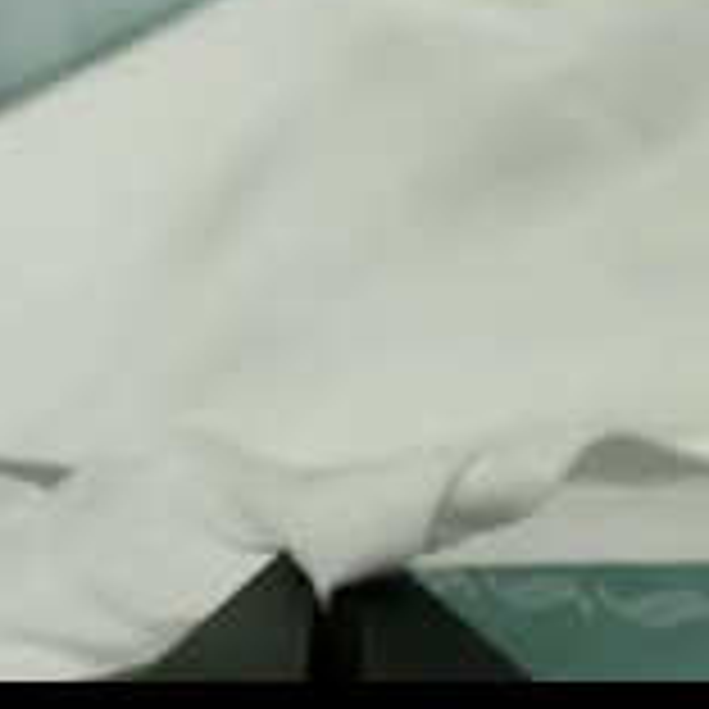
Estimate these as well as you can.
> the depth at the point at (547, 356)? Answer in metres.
0.267
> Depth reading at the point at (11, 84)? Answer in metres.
0.375
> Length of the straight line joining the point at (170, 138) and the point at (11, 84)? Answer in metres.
0.094
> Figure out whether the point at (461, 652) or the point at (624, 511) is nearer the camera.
point at (461, 652)
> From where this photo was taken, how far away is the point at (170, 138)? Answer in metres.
0.320
